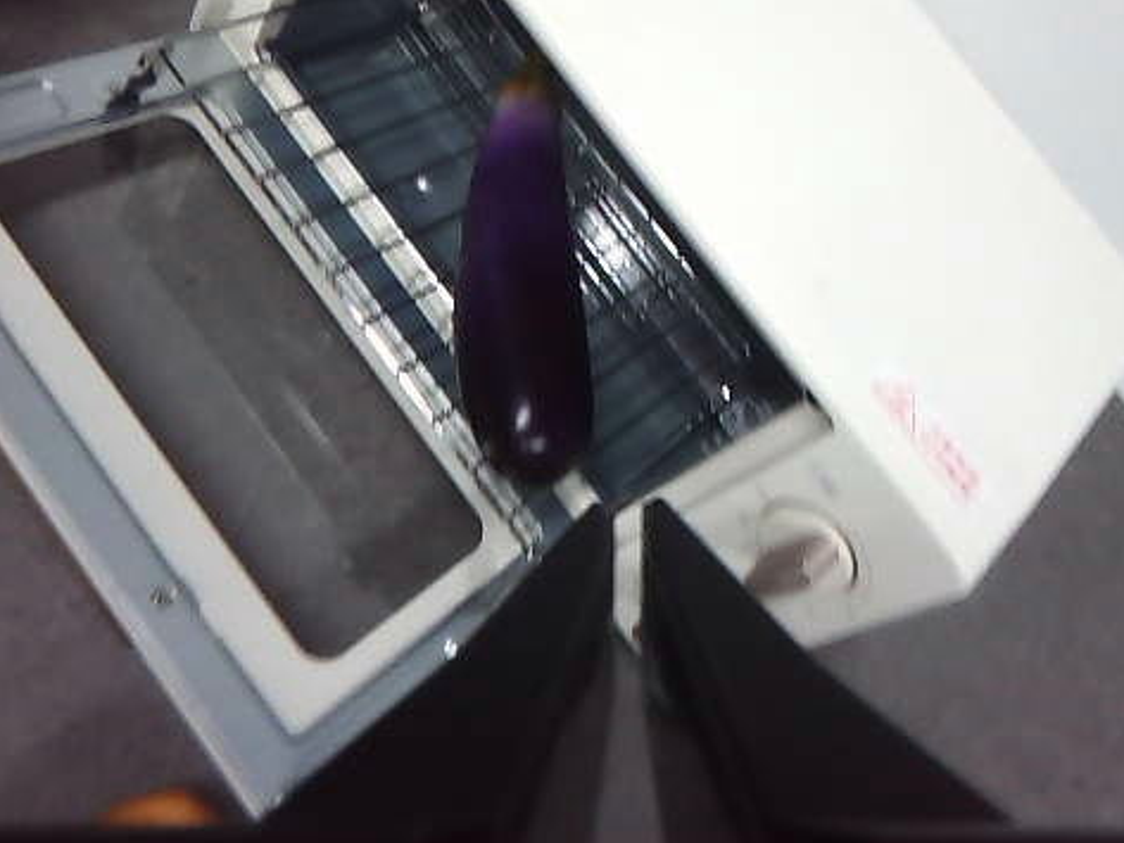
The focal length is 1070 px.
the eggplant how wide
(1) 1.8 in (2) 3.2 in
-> 1
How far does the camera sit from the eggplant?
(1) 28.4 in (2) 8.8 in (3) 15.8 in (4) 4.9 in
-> 3
